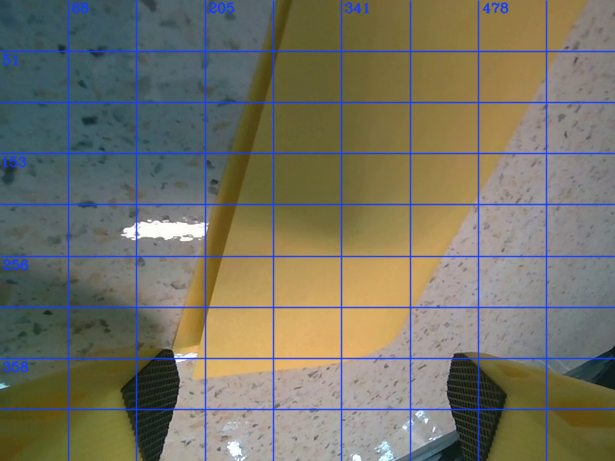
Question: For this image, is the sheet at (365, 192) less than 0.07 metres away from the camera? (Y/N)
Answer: N

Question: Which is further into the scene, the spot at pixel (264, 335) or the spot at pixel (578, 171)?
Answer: The spot at pixel (578, 171)

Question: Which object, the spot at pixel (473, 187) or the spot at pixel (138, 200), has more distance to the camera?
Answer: The spot at pixel (473, 187)

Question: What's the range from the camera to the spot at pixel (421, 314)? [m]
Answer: 0.162 metres

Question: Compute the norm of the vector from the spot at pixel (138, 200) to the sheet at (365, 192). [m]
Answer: 0.059 metres

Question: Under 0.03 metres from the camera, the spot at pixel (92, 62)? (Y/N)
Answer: N

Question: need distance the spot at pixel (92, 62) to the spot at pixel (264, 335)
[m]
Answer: 0.084 metres

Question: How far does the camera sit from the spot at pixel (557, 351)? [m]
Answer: 0.344 metres

